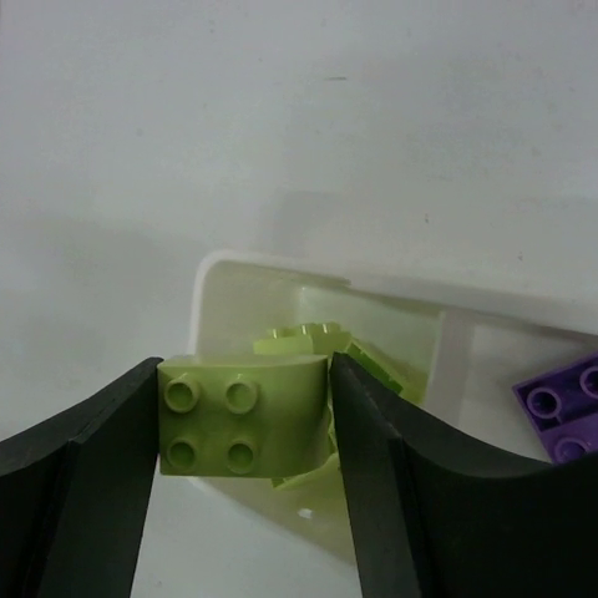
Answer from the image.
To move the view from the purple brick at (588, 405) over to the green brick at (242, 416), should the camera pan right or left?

left

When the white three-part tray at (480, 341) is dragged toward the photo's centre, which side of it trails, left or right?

right

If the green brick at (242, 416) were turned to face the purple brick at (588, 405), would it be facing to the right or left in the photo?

right

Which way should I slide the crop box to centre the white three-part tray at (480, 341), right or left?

right

